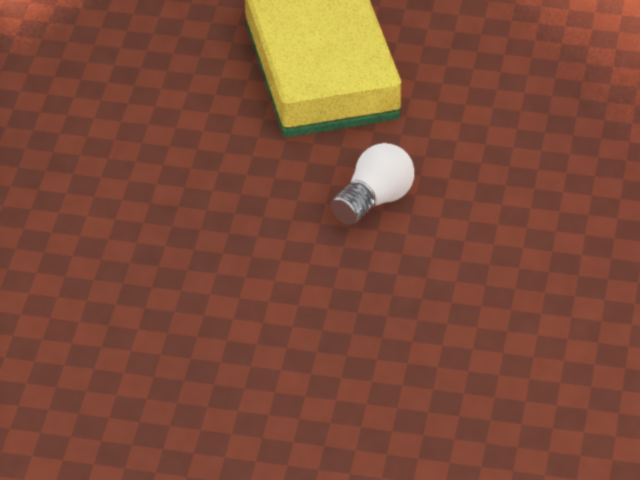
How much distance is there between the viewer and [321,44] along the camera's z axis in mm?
1425

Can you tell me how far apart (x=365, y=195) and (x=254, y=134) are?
0.093m

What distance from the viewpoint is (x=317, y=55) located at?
1.419m

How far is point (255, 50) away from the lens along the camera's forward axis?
1459 millimetres

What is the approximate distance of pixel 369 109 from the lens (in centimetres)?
141.0

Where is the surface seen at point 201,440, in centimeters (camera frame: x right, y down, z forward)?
(-5.6, 9.4, 125.9)

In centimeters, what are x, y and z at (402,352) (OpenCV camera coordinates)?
(4.0, 5.5, 129.8)

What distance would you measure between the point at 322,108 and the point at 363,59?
0.037m

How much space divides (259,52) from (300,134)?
6.1cm

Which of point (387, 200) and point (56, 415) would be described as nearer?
point (56, 415)

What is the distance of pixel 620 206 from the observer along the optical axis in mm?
1371

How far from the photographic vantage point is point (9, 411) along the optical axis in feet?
4.178

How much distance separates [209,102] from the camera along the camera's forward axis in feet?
4.702

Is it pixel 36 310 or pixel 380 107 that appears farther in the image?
pixel 380 107

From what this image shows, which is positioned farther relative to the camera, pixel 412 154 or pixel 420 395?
pixel 412 154

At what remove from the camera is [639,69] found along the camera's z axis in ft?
4.751

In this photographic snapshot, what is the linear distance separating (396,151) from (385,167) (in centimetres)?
1.2

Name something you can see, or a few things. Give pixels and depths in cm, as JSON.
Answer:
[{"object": "sponge", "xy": [323, 64], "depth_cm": 141.3}]
